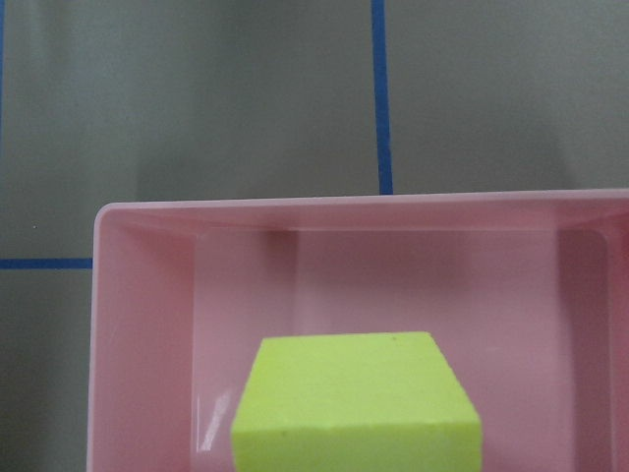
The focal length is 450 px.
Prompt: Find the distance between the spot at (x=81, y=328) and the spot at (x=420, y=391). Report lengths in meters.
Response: 0.388 meters

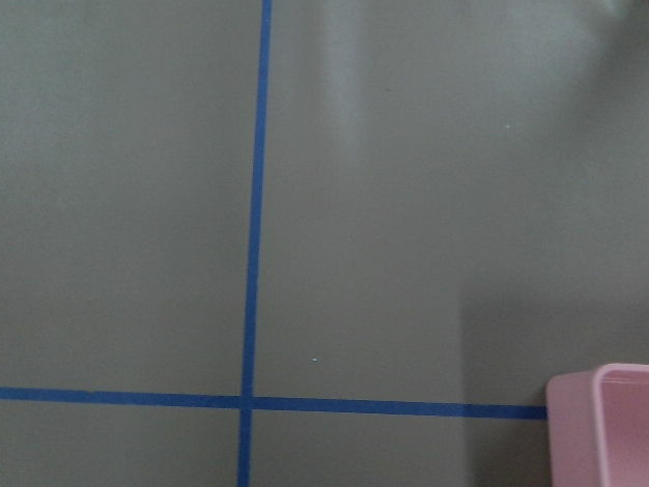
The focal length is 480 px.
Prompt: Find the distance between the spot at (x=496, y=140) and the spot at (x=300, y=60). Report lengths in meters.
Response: 0.199 meters

